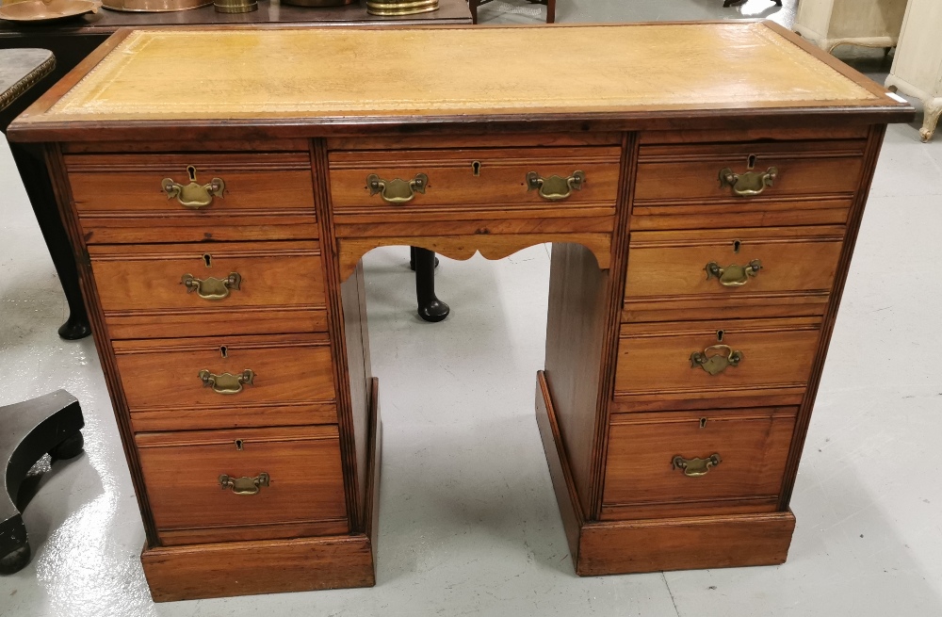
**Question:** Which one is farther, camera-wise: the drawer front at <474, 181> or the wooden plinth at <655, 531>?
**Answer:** The wooden plinth.

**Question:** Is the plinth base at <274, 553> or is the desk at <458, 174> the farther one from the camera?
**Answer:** The plinth base.

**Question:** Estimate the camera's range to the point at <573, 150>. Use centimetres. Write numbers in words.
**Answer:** One hundred seventy-two centimetres.

